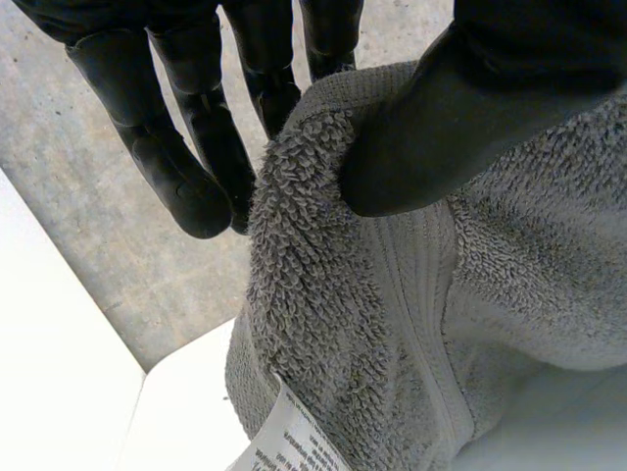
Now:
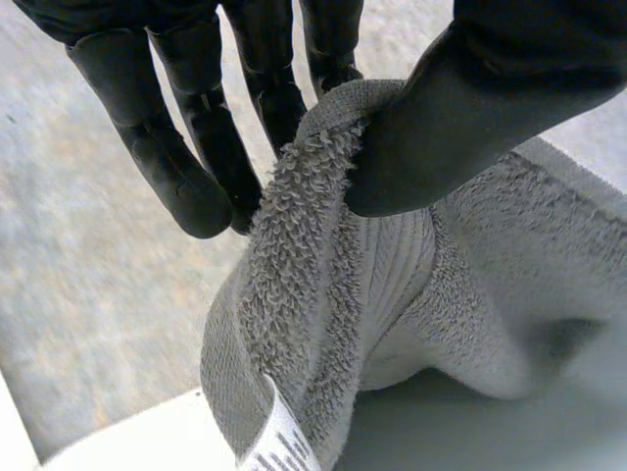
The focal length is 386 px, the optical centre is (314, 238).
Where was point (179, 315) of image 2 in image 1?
[224, 255]
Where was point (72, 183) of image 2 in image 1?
[119, 161]
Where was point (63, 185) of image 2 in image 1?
[112, 164]
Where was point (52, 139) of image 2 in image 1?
[95, 126]
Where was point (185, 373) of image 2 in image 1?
[236, 301]
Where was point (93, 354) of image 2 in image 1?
[164, 293]
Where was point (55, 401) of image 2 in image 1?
[144, 330]
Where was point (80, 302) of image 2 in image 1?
[146, 255]
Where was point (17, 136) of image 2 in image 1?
[67, 128]
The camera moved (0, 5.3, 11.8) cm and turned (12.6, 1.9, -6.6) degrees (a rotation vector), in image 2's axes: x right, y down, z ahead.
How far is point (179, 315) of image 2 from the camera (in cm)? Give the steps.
In image 1: (224, 255)
Lens distortion: small
Without the rotation = (224, 255) rotated by (-12.6, -1.9, 6.6) degrees = (201, 331)
Shift in x = 201 - 179 = 22 px
Pixels from centre = 201 - 314 = -113 px
Depth = (focal length * move right - pixels from centre * move ahead) / shift = (386 * 0 - (-113) * 11.8) / 22 = (0 - (-1333.4)) / 22 = 1333.4 / 22 = 60.6 cm
